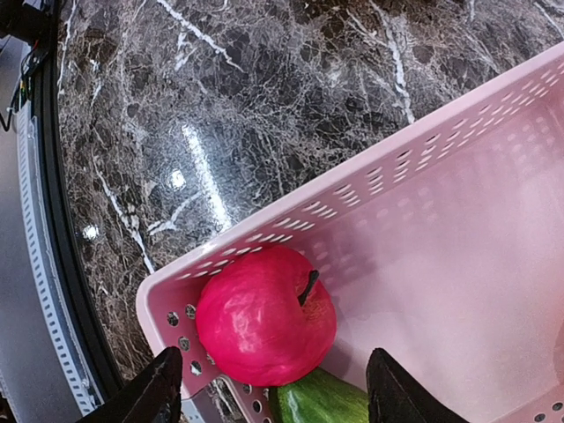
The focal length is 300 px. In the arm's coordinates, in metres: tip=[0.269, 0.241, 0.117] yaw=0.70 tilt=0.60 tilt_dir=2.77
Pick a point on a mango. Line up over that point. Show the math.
Mango: at (322, 400)
Spot straight below the gripper: (300, 333)
Offset right in the picture ≈ 0.007 m
Offset up in the picture ≈ -0.053 m
Picture right, in the arm's axes = (cos(yaw), sin(yaw)) = (cos(0.70), sin(0.70)) = (0.765, 0.644)
Picture up, in the arm's axes = (-sin(yaw), cos(yaw)) = (-0.644, 0.765)
Move = offset right · picture right + offset up · picture up = 0.007 · (0.765, 0.644) + (-0.053) · (-0.644, 0.765) = (0.039, -0.036) m
Goal = tip + move = (0.269, 0.241) + (0.039, -0.036) = (0.308, 0.205) m
Distance to move = √(0.039² + (-0.036)²) = 0.053 m
Lined up to begin with (within 0.02 m)? 0.053 ≥ 0.02, so no
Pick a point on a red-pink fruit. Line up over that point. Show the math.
Red-pink fruit: at (265, 315)
Spot straight below the gripper: (300, 333)
Offset right in the picture ≈ -0.014 m
Offset up in the picture ≈ 0.009 m
Picture right, in the arm's axes = (cos(yaw), sin(yaw)) = (cos(0.70), sin(0.70)) = (0.765, 0.644)
Picture up, in the arm's axes = (-sin(yaw), cos(yaw)) = (-0.644, 0.765)
Move = offset right · picture right + offset up · picture up = -0.014 · (0.765, 0.644) + 0.009 · (-0.644, 0.765) = (-0.017, -0.002) m
Goal = tip + move = (0.269, 0.241) + (-0.017, -0.002) = (0.252, 0.239) m
Distance to move = √((-0.017)² + (-0.002)²) = 0.017 m
Lined up to begin with (within 0.02 m)? 0.017 < 0.02, so yes
